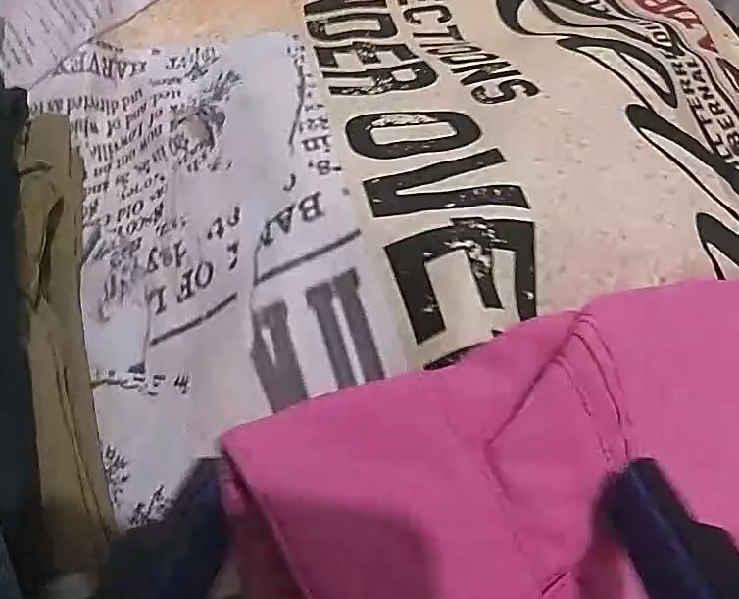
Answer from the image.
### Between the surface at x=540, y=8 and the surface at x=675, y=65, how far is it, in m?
approximately 0.07 m

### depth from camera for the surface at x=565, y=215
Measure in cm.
approximately 16 cm

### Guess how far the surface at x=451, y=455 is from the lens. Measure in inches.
approximately 4 in

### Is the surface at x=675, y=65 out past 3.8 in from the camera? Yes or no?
yes

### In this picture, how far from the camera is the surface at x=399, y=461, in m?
approximately 0.10 m

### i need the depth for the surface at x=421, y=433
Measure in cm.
approximately 11 cm

